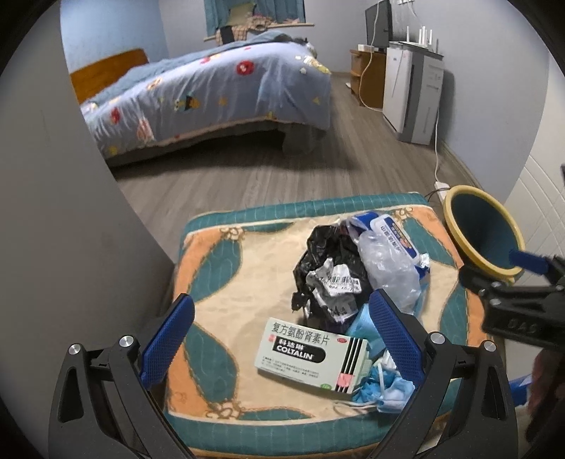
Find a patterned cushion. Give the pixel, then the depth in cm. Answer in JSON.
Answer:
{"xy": [219, 304], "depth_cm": 31.4}

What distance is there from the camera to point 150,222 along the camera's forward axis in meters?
0.806

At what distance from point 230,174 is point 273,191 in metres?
0.246

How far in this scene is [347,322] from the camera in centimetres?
24.2

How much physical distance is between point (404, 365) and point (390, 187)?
0.880 meters

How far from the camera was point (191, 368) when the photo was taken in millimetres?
245

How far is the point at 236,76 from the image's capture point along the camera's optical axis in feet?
2.421

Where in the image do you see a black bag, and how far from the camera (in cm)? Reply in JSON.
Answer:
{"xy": [327, 247], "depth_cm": 29.3}

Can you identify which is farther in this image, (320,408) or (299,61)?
(299,61)

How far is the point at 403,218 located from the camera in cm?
37.5

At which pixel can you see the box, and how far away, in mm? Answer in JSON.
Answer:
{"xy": [311, 355], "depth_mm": 226}

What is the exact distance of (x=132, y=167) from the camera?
1167 mm

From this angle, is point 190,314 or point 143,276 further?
point 143,276

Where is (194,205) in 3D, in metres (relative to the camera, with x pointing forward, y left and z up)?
(0.837, 0.365, 0.112)

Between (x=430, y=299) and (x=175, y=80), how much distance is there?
1.239m

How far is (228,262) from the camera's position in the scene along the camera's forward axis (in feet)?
1.191

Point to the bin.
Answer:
(484,234)

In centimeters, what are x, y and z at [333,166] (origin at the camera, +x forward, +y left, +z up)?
(93.2, -22.8, 30.2)

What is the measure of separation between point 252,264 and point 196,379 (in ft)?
0.679

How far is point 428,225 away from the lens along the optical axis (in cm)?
36.0

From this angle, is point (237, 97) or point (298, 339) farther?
point (237, 97)
